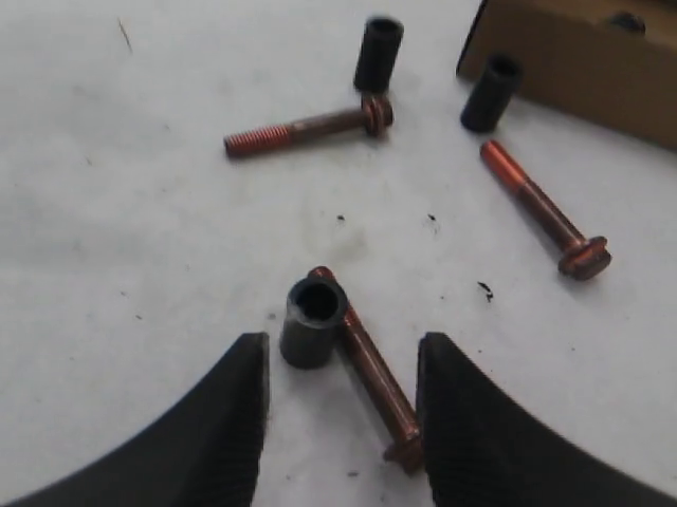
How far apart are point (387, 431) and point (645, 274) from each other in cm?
13.1

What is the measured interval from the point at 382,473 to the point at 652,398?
3.99 inches

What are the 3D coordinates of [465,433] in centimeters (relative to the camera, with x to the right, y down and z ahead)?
(2.0, 3.4, 8.5)

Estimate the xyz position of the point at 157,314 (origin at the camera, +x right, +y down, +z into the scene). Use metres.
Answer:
(-0.063, 0.029, 0.173)

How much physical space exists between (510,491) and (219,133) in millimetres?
192

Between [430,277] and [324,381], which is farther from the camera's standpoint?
[430,277]

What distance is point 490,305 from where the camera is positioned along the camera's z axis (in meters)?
0.194

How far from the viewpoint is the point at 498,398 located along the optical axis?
89 millimetres

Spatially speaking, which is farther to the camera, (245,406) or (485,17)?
(485,17)

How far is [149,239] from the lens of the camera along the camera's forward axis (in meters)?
0.189

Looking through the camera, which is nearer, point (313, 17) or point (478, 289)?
point (478, 289)

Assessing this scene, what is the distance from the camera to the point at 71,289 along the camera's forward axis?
0.570 feet

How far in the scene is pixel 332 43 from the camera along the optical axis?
0.277 m

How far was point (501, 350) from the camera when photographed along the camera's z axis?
0.605ft

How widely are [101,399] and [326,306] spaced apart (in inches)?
2.85

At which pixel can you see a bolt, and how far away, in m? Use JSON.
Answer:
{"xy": [370, 374], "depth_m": 0.167}

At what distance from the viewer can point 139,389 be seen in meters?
0.158

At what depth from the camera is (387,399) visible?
0.162m
